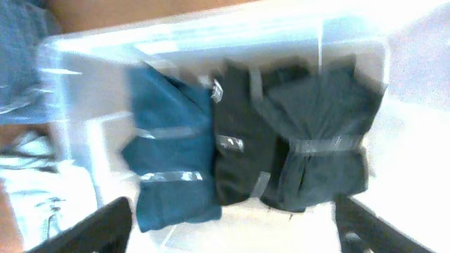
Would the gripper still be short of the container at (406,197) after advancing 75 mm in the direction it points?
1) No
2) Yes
2
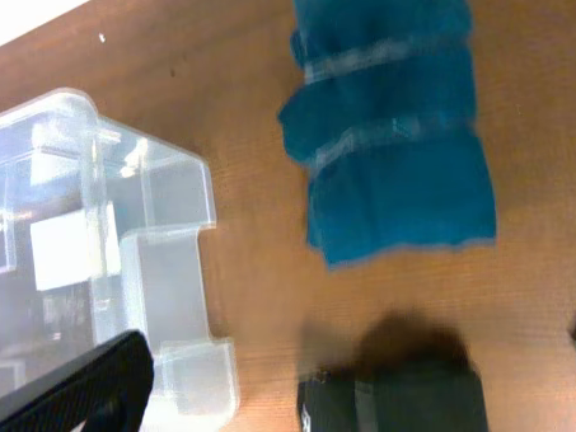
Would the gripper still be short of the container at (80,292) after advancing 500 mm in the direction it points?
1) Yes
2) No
2
